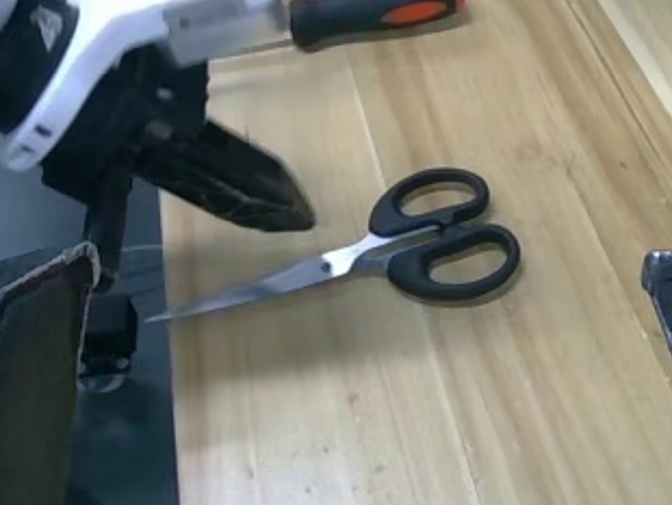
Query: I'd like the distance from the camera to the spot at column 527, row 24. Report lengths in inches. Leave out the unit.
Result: 17.1
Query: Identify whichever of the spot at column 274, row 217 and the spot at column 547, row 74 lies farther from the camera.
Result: spot at column 547, row 74
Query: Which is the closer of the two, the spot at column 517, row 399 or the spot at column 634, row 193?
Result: spot at column 517, row 399
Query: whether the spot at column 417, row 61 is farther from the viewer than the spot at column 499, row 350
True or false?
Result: true
